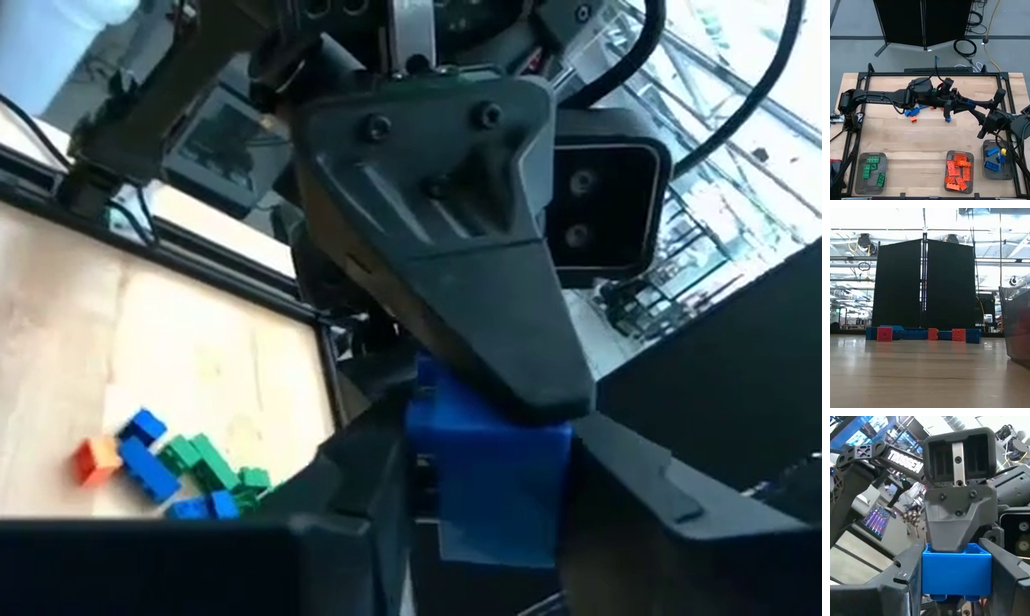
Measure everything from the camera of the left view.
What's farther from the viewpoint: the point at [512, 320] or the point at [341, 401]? The farther one is the point at [341, 401].
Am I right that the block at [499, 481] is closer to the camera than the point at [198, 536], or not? no
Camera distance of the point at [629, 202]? The depth is 17.9 cm.
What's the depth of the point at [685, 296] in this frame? Estimated at 448.6 cm.
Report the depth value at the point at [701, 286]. It's roughly 442.1 cm from the lens.
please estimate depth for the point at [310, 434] 72.0 cm, roughly.
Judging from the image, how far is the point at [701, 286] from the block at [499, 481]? Roughly 492.5 cm in a straight line.
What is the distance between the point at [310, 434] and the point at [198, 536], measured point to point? That's roughly 71.1 cm.
